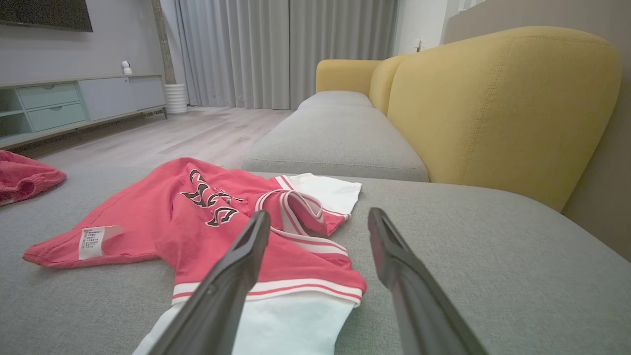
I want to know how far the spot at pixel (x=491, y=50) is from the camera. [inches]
20.4 in
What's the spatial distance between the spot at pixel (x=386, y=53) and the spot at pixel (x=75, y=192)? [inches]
151.9 in
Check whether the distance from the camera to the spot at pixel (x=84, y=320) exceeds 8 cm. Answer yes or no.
yes
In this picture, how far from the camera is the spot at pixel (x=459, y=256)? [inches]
10.9 in
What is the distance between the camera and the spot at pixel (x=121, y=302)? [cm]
21.4 cm
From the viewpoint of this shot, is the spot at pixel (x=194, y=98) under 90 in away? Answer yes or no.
no
